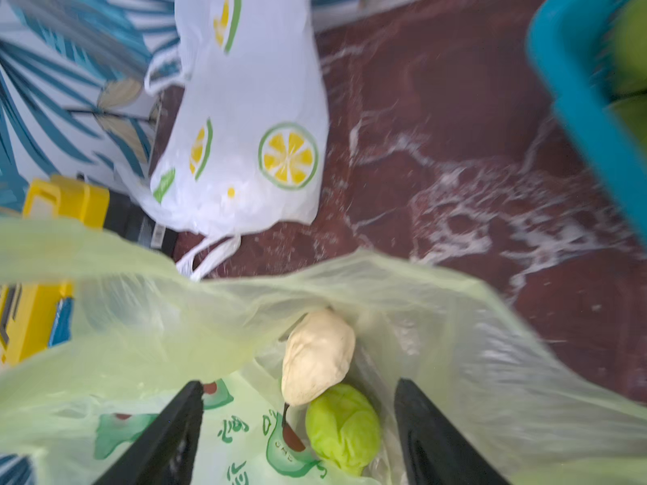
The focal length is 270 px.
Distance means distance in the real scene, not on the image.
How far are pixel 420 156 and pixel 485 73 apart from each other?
0.095 m

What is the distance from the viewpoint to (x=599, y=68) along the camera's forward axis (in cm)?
22.3

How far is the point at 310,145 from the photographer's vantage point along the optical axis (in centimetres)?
28.6

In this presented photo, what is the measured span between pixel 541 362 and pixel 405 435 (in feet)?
0.718

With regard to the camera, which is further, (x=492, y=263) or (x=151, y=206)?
(x=151, y=206)

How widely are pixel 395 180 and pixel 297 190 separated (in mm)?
112

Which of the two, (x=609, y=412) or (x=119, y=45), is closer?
(x=609, y=412)

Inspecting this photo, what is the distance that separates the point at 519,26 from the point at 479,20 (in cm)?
3.8

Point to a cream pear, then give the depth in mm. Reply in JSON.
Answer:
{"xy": [316, 357], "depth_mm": 257}

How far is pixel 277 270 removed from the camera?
37.4cm

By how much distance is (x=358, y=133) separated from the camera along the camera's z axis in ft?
1.140

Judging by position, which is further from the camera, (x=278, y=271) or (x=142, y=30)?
(x=142, y=30)

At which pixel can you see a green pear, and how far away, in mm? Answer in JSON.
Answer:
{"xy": [342, 433], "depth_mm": 251}

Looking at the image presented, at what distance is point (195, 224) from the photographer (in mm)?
374

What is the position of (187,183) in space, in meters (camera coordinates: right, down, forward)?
(-0.178, -0.072, 0.338)

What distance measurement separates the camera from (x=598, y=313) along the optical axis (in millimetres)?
237

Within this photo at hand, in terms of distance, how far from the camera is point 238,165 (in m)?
0.303

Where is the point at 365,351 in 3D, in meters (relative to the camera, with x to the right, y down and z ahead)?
(0.044, 0.111, 0.305)

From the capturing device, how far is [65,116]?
483 mm
